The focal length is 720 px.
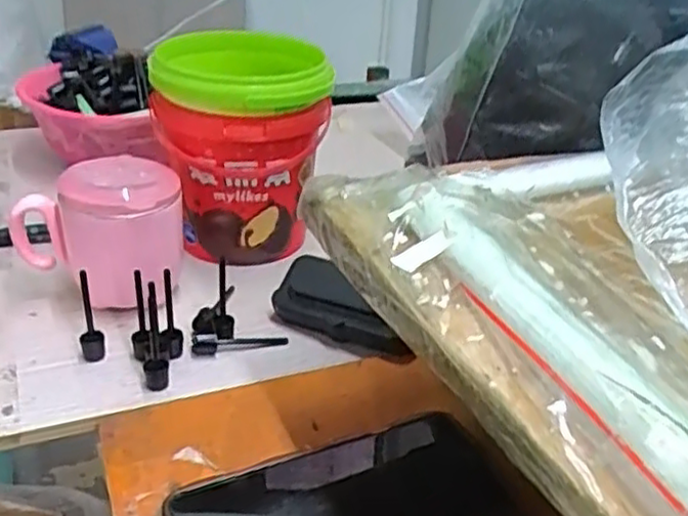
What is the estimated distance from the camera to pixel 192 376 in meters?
0.457

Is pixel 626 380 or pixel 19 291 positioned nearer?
pixel 626 380

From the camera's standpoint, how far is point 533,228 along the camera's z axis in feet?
1.047

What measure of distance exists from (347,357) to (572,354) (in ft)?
0.826

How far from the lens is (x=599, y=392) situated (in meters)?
0.218

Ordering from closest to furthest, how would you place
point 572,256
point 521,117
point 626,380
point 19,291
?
1. point 626,380
2. point 572,256
3. point 521,117
4. point 19,291

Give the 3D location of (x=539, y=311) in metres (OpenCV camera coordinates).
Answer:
(0.068, 0.019, 0.252)

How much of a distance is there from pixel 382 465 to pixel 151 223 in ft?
0.771

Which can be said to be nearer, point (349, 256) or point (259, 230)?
point (349, 256)

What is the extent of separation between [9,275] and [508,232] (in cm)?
40.2

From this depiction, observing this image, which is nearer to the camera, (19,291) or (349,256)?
(349,256)

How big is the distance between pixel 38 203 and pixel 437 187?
11.13 inches

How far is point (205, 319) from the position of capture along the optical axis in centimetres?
48.6

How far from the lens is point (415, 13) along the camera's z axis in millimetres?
1795

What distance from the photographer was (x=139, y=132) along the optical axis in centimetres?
62.6

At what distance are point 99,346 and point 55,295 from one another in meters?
0.091

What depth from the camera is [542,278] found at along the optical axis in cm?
27.8

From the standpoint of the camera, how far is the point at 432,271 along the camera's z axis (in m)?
0.292

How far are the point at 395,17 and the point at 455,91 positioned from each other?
1.396 m

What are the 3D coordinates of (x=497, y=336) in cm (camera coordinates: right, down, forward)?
(5.4, 2.8, 25.5)

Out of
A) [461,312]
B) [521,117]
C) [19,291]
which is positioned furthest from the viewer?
[19,291]

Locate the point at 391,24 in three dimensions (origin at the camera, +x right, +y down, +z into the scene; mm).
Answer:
(118, -581, 1791)

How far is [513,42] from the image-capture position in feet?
1.382
